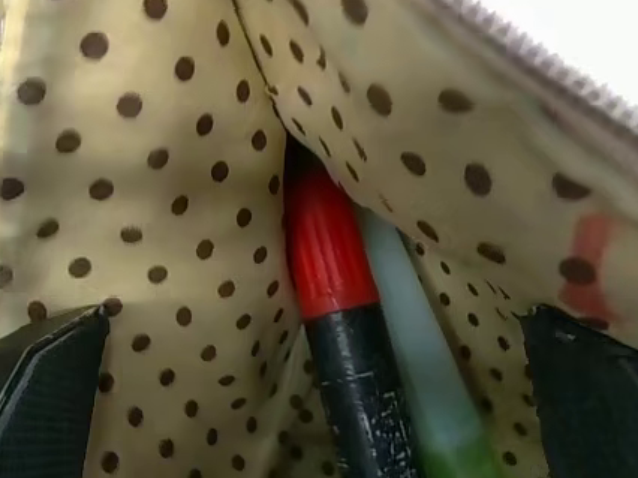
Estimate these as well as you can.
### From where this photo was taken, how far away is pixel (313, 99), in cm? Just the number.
9.6

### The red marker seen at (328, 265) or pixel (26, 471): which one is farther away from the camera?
red marker seen at (328, 265)

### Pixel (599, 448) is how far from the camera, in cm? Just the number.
7.9

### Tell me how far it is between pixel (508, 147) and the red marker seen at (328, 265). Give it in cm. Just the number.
5.5

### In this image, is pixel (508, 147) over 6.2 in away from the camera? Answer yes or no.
No.

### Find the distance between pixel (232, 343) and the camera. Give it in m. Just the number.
0.117

